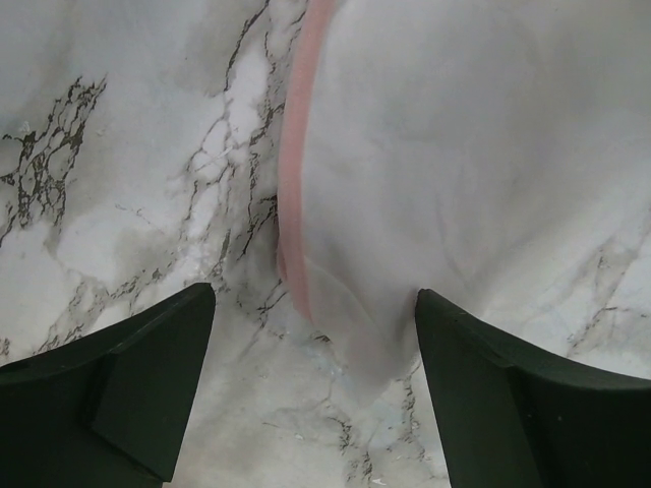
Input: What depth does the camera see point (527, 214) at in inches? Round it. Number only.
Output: 6
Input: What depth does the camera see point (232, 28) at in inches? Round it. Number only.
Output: 6
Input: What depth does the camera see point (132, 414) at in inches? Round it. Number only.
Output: 4
